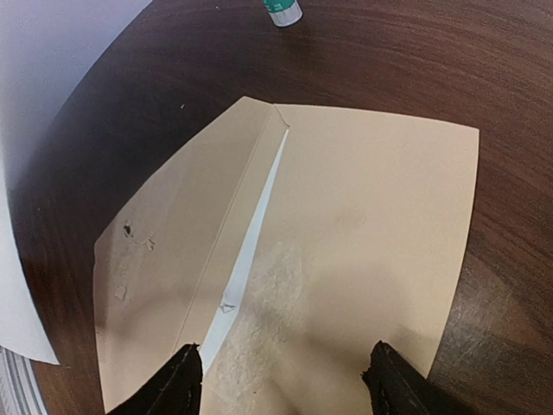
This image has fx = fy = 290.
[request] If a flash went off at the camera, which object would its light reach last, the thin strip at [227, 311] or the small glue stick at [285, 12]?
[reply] The small glue stick
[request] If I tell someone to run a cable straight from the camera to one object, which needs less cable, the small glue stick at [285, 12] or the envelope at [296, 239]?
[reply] The envelope
